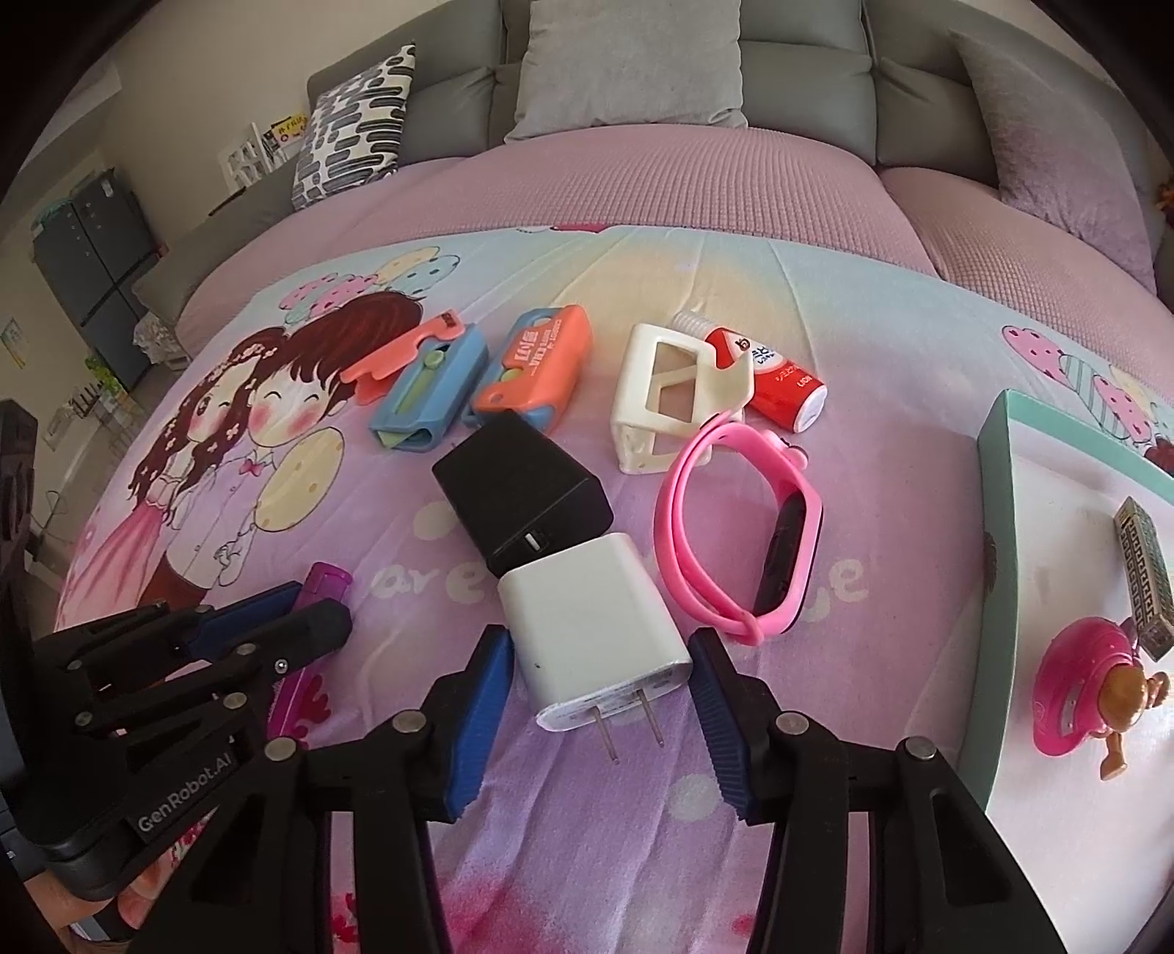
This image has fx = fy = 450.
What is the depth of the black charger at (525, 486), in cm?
14.0
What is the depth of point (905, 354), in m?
0.169
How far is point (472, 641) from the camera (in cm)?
14.0
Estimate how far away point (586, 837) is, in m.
0.102
